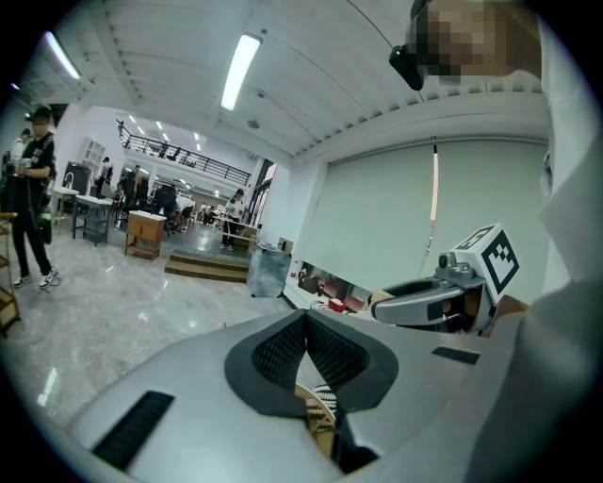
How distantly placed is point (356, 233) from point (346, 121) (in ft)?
5.307

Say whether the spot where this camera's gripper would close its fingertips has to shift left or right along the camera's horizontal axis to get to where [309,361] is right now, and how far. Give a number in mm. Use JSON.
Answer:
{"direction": "right", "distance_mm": 57}

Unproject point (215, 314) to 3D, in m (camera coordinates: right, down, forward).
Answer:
(-0.994, 0.848, 1.360)

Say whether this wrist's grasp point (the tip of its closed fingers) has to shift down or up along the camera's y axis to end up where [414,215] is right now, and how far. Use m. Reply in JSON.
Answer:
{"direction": "up", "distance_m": 0.307}

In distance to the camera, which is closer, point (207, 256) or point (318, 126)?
point (318, 126)

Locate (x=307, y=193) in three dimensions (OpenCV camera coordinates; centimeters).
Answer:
(8.6, -81.3, 241.9)

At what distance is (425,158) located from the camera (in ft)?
3.820

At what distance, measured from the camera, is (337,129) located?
1.857m

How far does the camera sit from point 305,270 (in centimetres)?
226.7

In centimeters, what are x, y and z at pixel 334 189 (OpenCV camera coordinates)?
(52.0, -82.6, 219.3)

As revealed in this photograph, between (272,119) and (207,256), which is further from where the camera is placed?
(207,256)

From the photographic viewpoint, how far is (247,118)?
6.420 feet

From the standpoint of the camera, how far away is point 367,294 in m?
1.539

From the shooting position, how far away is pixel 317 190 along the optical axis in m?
2.394

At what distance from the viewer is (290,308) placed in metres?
2.097

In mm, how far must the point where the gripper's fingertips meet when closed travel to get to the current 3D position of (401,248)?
1548

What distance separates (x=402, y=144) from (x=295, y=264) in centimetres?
233.4

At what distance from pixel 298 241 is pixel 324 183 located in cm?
114.2

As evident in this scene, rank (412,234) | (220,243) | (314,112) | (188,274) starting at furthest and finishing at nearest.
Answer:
(220,243), (188,274), (314,112), (412,234)

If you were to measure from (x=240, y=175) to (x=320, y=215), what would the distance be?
3.398 meters

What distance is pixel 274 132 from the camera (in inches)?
89.89

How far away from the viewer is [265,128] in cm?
220.6

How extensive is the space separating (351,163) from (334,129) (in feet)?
2.010

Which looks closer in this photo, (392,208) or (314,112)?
(392,208)

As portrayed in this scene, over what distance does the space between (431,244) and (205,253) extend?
3515mm

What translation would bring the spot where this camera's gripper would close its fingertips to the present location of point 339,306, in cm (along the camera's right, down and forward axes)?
(42.3, 71.7, 143.3)

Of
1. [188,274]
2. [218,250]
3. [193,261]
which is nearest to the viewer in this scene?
[188,274]
